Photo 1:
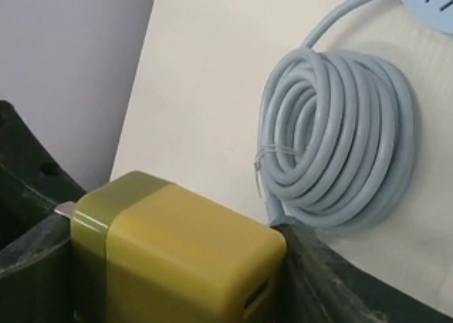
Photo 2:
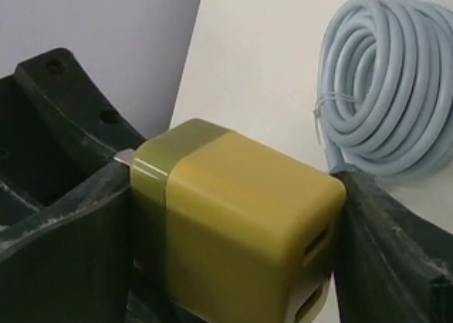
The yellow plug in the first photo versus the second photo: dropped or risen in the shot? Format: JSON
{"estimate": "dropped"}

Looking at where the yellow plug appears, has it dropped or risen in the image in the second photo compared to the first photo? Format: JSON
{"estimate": "risen"}

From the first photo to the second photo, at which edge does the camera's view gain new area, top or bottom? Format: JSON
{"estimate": "bottom"}

